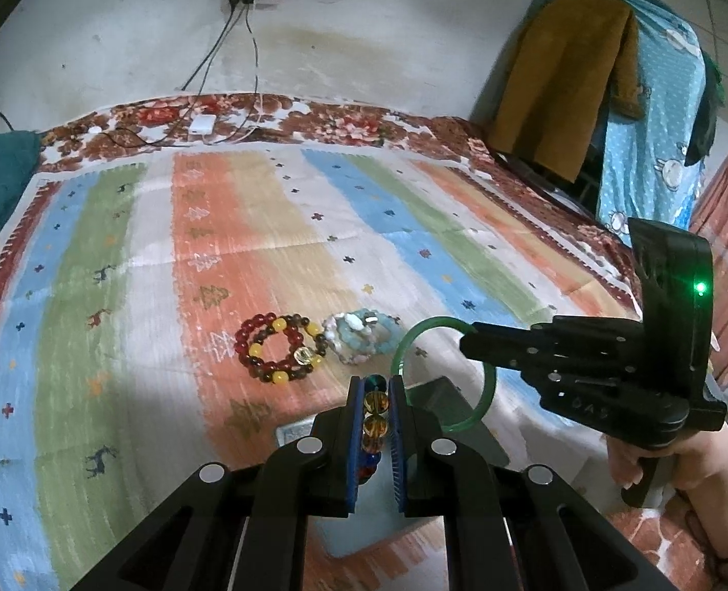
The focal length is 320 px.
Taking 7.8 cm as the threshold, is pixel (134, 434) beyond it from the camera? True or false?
true
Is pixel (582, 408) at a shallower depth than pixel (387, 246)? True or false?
true
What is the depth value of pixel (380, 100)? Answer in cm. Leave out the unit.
107.5
